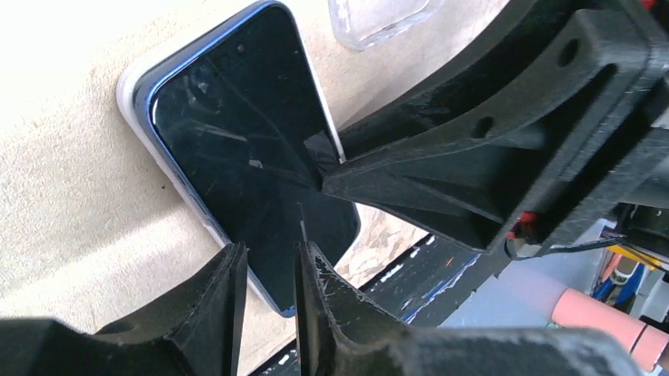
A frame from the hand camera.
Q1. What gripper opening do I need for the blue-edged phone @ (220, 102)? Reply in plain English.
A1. From the image, the width of the blue-edged phone @ (220, 102) is estimated at 7.0 cm.

